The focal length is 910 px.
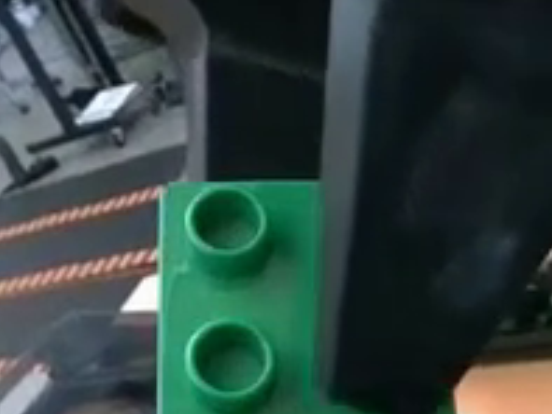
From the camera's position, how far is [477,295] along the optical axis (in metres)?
0.088

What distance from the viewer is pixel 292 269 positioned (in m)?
0.101

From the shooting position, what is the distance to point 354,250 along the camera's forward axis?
0.085 m

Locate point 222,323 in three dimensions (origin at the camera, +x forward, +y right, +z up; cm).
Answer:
(9.3, -0.6, -1.2)

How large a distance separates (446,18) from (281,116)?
6.7 centimetres

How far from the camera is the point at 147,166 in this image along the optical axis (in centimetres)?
399.4

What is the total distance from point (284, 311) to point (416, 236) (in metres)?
0.019

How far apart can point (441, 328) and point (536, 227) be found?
13 mm

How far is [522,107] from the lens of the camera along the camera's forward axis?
0.277 feet

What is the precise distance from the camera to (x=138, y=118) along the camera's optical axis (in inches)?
181.71

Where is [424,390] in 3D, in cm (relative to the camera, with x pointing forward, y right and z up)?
(8.9, 1.5, -1.8)

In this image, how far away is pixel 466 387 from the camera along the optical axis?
54.4 cm

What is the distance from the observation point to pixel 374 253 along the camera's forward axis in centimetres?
8.5

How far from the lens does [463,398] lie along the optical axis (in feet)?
1.756

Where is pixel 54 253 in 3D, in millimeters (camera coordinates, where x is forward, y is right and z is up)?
(3552, -878, -187)
